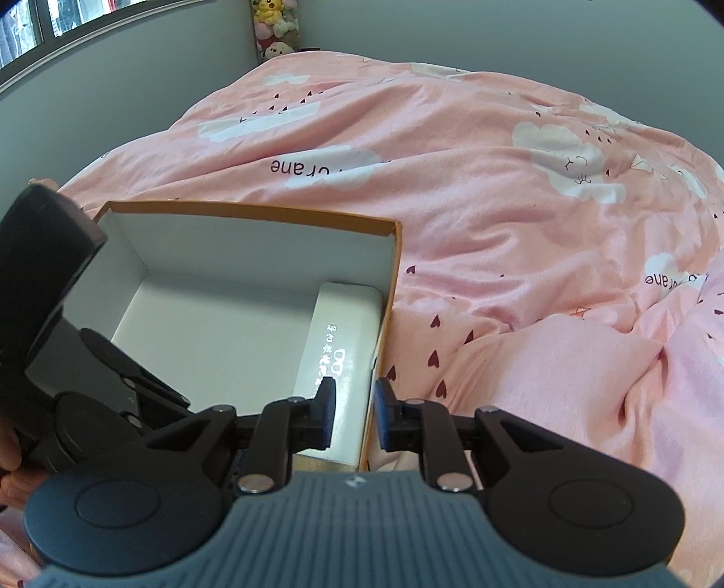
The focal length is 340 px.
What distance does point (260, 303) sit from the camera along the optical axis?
0.981ft

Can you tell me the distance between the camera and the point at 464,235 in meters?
0.32

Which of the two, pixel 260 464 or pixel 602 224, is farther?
pixel 602 224

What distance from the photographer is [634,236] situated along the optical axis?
29.7 centimetres

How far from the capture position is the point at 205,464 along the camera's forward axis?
2.43 inches

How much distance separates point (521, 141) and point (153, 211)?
1.346 ft

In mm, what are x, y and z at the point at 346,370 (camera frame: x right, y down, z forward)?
(-12, 41, 234)

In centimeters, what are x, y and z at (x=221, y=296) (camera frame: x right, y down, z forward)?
(-13.7, -1.5, 30.4)

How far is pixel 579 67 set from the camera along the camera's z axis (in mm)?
972

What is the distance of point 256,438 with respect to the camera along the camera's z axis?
0.07m

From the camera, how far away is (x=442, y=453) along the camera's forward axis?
0.07 metres

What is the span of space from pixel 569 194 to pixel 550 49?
1.39 metres

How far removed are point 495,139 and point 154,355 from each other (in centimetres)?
45.2

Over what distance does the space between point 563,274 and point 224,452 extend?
31.8 centimetres

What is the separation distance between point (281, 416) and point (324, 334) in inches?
6.61

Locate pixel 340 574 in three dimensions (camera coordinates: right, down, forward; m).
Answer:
(-0.003, 0.035, 0.035)

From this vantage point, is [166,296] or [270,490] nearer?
[270,490]

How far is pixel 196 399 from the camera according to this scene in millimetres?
246

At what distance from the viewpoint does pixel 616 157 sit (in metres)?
0.32

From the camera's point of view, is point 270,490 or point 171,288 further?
point 171,288

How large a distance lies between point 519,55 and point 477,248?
151.8 cm
